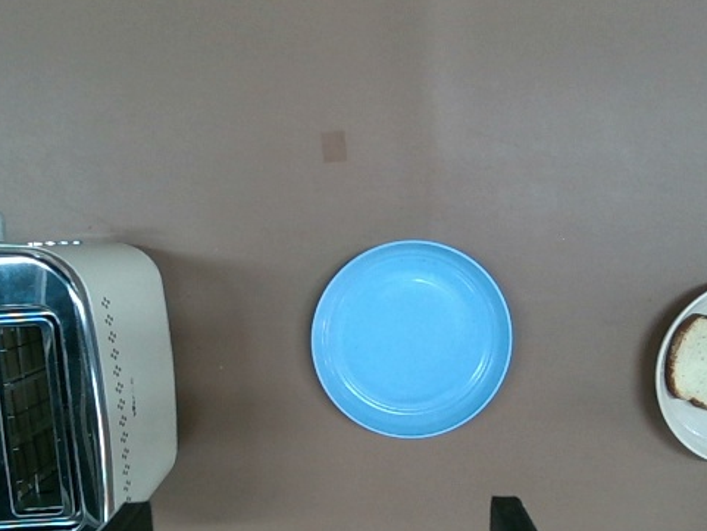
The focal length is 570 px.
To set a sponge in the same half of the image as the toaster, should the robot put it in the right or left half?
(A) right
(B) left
B

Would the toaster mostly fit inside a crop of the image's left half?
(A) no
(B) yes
B

